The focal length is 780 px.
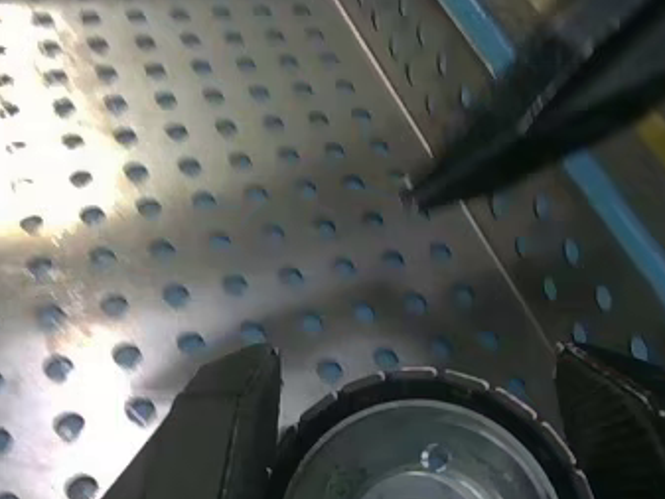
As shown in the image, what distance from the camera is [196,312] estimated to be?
187 mm

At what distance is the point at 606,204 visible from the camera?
188 millimetres

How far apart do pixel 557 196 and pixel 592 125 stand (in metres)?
0.09

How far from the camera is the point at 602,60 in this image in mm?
108

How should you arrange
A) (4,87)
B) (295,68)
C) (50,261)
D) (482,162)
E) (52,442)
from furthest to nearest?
1. (295,68)
2. (4,87)
3. (50,261)
4. (52,442)
5. (482,162)

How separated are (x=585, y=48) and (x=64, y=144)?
15.5cm

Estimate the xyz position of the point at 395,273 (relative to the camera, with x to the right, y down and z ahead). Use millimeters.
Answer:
(17, 6, 208)

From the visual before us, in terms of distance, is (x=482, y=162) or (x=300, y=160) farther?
(x=300, y=160)

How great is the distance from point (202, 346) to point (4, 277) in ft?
0.17

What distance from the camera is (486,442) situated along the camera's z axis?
0.284ft

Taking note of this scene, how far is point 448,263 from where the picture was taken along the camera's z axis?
214mm

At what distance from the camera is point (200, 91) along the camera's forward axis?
24.3cm

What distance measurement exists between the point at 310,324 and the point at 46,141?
9.2 centimetres

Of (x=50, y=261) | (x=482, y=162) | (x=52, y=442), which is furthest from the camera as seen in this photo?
(x=50, y=261)

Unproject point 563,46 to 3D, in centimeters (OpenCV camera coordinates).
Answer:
(3.2, -2.8, 10.9)

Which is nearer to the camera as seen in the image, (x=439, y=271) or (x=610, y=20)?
(x=610, y=20)

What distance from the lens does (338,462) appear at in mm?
88

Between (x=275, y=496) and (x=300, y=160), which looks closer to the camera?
(x=275, y=496)

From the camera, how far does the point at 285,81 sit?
0.26 meters

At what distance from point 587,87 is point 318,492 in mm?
65

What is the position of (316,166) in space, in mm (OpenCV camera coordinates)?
(-4, -24, 230)

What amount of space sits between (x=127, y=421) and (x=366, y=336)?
61 mm

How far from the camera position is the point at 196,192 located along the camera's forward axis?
0.704 ft
